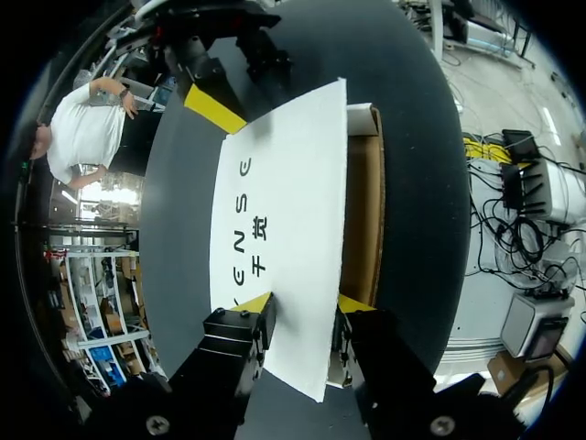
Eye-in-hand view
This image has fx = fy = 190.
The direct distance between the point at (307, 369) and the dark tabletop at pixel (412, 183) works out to 15 cm.
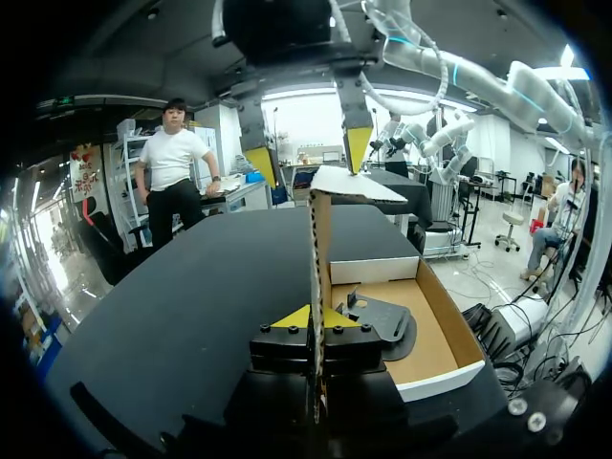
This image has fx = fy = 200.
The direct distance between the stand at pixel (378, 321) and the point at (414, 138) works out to 140 cm.
